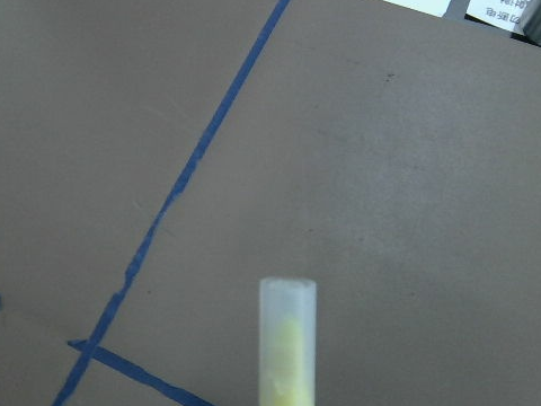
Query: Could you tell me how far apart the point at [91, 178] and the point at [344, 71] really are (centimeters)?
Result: 24.6
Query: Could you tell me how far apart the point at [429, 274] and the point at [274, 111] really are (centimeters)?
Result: 19.0
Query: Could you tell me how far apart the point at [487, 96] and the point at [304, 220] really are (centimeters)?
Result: 19.8
